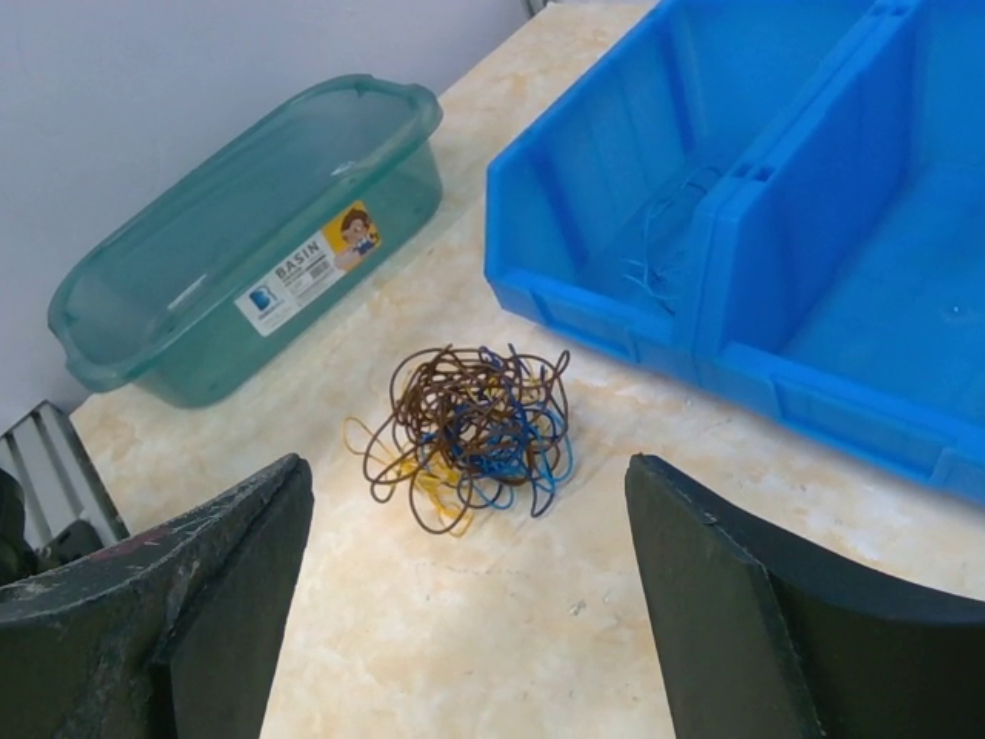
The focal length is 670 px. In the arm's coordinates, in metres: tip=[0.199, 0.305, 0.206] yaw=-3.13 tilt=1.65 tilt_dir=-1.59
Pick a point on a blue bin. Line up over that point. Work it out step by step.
Blue bin: at (899, 291)
Going straight down, the gripper lands at: (647, 727)
Offset right in the picture ≈ 0.176 m
Offset up in the picture ≈ 0.194 m
Picture right, in the arm's axes = (cos(yaw), sin(yaw)) = (cos(-3.13), sin(-3.13)) = (-1.000, -0.012)
Picture up, in the arm's axes = (-sin(yaw), cos(yaw)) = (0.012, -1.000)
Move = offset right × picture right + offset up × picture up = 0.176 × (-1.000, -0.012) + 0.194 × (0.012, -1.000) = (-0.174, -0.196) m
Goal = tip + move = (0.199, 0.305) + (-0.174, -0.196) = (0.025, 0.109) m
Length of the move = √((-0.174)² + (-0.196)²) = 0.262 m
Lined up before the move (within 0.02 m)? 0.262 ≥ 0.02, so no
